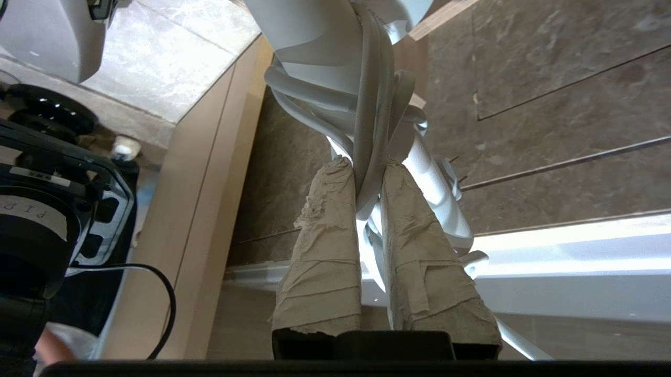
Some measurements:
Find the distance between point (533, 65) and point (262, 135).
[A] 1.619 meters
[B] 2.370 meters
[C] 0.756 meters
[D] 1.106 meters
[C]
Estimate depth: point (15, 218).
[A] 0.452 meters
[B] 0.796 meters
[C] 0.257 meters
[C]
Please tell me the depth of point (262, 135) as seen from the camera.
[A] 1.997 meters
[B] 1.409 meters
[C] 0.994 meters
[C]
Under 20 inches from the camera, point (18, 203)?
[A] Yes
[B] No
[A]
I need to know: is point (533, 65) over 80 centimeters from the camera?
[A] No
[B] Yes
[A]
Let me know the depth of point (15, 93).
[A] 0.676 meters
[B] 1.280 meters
[B]
